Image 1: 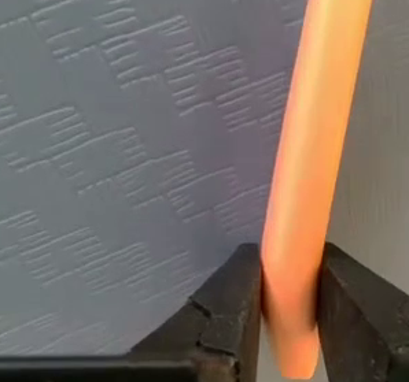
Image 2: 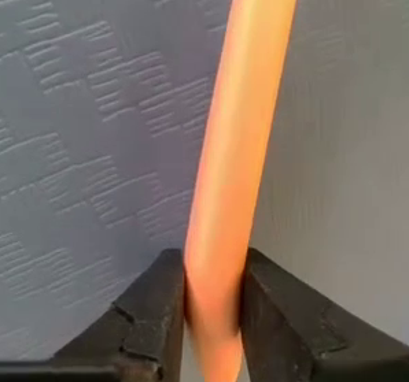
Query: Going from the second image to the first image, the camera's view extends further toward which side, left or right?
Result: Left.
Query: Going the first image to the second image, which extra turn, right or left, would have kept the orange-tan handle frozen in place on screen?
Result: Left.
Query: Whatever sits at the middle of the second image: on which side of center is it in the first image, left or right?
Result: Right.
